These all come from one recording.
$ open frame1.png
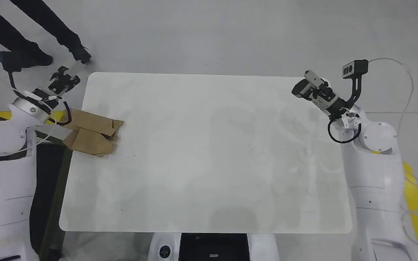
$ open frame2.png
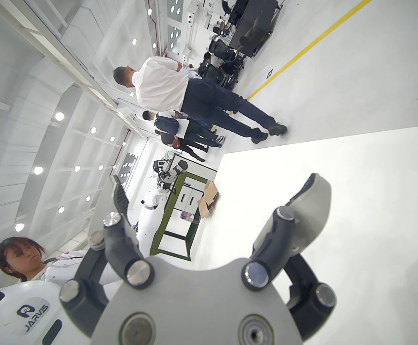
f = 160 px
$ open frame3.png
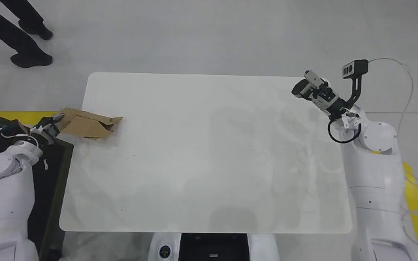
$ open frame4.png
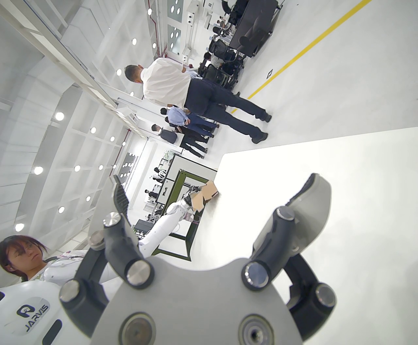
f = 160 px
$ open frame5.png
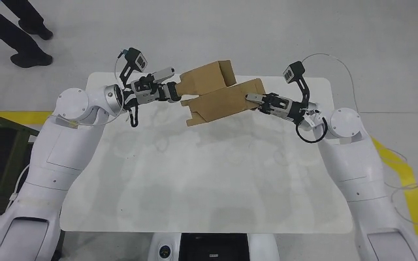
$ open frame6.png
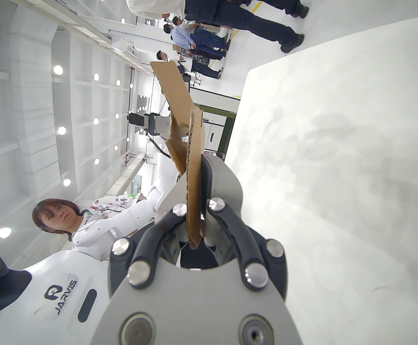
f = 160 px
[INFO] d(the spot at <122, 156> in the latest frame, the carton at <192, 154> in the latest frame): 25.0 ft
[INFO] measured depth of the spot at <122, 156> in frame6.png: 22.2 ft
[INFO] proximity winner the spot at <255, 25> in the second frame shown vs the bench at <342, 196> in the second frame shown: the bench at <342, 196> in the second frame shown
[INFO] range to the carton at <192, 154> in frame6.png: 0.3 ft
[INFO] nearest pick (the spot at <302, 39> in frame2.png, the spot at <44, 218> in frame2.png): the spot at <302, 39> in frame2.png
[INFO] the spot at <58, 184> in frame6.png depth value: 14.4 ft
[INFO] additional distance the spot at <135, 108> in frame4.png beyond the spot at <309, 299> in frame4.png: 17.6 ft
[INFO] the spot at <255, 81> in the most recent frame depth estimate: 1.7 ft
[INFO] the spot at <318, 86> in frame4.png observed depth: 4.1 ft
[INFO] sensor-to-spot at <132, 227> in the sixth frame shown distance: 1.7 ft
